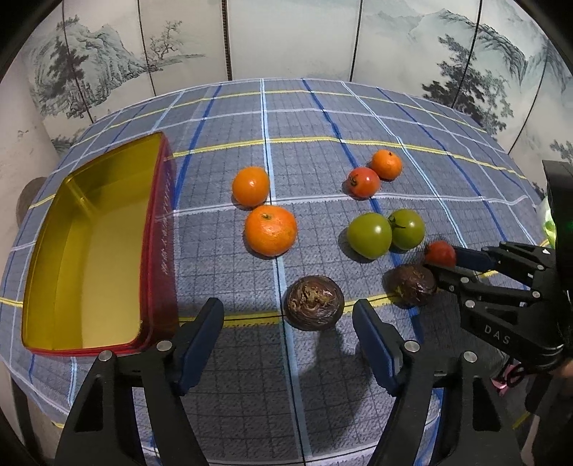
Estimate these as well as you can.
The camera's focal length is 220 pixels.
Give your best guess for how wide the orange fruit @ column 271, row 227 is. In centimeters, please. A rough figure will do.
Roughly 4 cm.

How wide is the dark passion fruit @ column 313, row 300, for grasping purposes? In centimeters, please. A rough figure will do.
Roughly 4 cm.

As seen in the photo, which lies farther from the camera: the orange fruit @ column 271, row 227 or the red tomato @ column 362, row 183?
The red tomato.

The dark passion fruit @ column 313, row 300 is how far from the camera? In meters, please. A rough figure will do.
Roughly 0.13 m.

